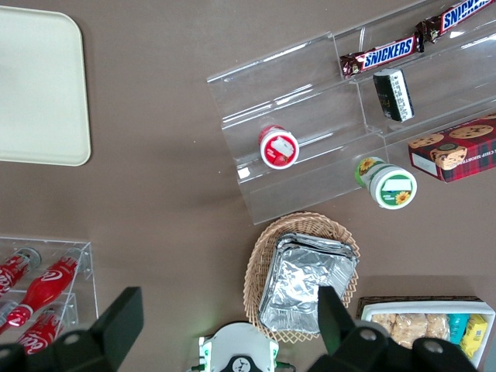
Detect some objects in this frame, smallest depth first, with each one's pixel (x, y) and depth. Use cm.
white tub with green lid: [391, 186], 37.6 cm
white jar with red label: [279, 148], 41.4 cm
small black box: [390, 85], 41.9 cm
brown candy bar: [351, 64], 47.7 cm
silver foil package: [301, 263], 56.5 cm
clear plastic tray: [337, 122], 57.3 cm
wicker basket: [313, 224], 61.7 cm

